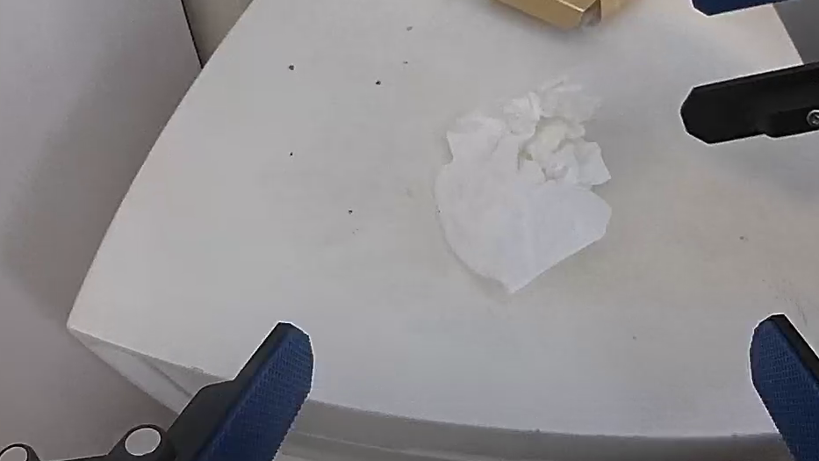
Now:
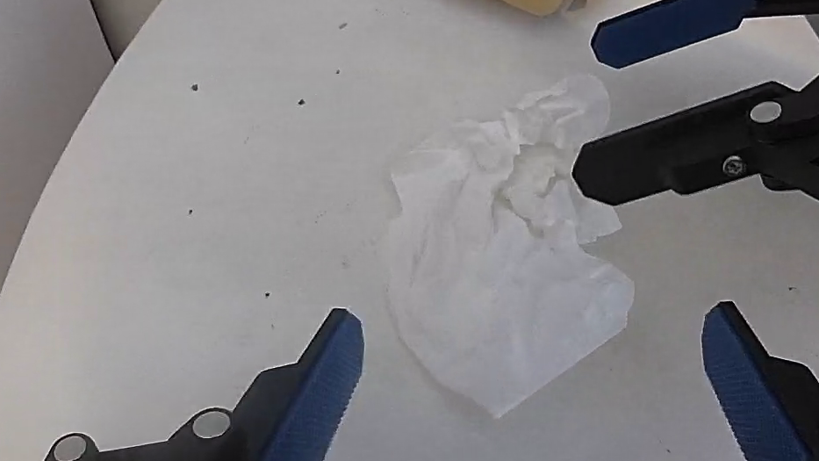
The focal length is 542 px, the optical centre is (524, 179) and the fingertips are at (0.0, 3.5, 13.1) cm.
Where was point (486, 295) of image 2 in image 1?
[509, 214]
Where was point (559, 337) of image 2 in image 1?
[557, 241]
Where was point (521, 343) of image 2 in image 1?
[531, 245]
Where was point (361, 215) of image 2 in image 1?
[422, 161]
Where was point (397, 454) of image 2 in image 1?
[437, 320]
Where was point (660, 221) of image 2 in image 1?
[640, 177]
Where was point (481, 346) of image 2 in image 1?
[504, 246]
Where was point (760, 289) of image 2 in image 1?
[716, 235]
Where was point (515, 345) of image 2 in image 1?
[527, 246]
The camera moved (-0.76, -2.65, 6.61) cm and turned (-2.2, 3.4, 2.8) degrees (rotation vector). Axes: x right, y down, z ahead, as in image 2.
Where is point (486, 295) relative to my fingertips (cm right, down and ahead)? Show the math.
Match in image 1: (509, 214)
Lens distortion: small
Without the rotation = (509, 214) rotated by (2.2, -3.4, -2.8) degrees = (478, 195)
Disparity in y = 195 − 295 = -100 px
Pixels from centre = 195 − 179 = 16 px
Depth = (focal length × move down − pixels from centre × move ahead) / disparity = (542 × (-2.65) − 16 × 6.61) / (-100) = (-1436.3 − 105.76) / (-100) = -1542.06 / (-100) = 15.4 cm
Right of the camera = (x − centre x) × depth / focal length = (486 − 524) × 15.4 / 542 = -1.1 cm
Down from the camera = (y − centre y) × depth / focal length = (295 − 179) × 15.4 / 542 = 3.3 cm
From the fingertips = (right, down, depth) − fingertips = (-1.1, 3.3, 15.4) − (0.0, 3.5, 13.1) = (-1.1, -0.2, 2.3) cm
Would the fingertips close on that exact spot? no
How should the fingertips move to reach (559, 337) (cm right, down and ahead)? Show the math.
Match in image 1: (557, 241)
Lens distortion: small
Without the rotation = (557, 241) rotated by (2.2, -3.4, -2.8) degrees = (527, 219)
Disparity in y = 219 − 337 = -118 px
Pixels from centre = 219 − 179 = 40 px
Depth = (focal length × move down − pixels from centre × move ahead) / disparity = (542 × (-2.65) − 40 × 6.61) / (-118) = (-1436.3 − 264.4) / (-118) = -1700.7 / (-118) = 14.4 cm
Right of the camera = (x − centre x) × depth / focal length = (559 − 524) × 14.4 / 542 = 0.9 cm
Down from the camera = (y − centre y) × depth / focal length = (337 − 179) × 14.4 / 542 = 4.2 cm
From the fingertips = (right, down, depth) − fingertips = (0.9, 4.2, 14.4) − (0.0, 3.5, 13.1) = (0.9, 0.7, 1.3) cm
Would the fingertips close on that exact spot? maybe
